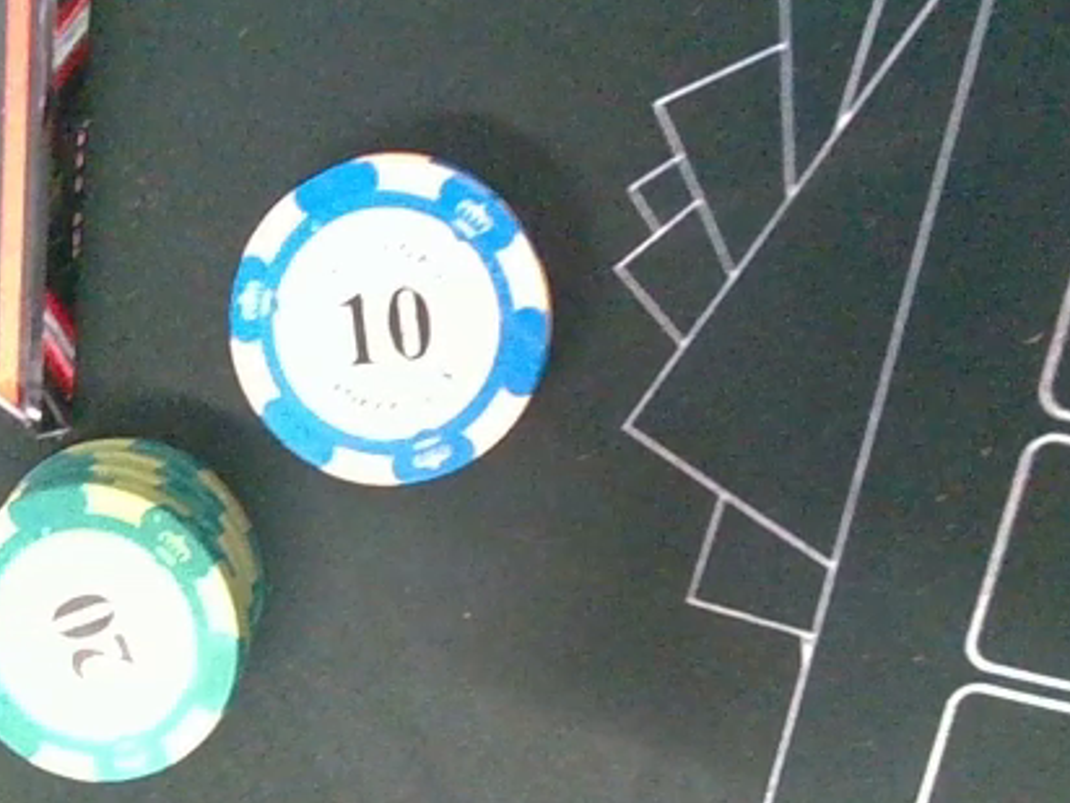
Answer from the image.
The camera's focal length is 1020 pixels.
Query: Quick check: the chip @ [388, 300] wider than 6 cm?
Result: No.
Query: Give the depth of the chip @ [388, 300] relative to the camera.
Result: About 12.5 cm.
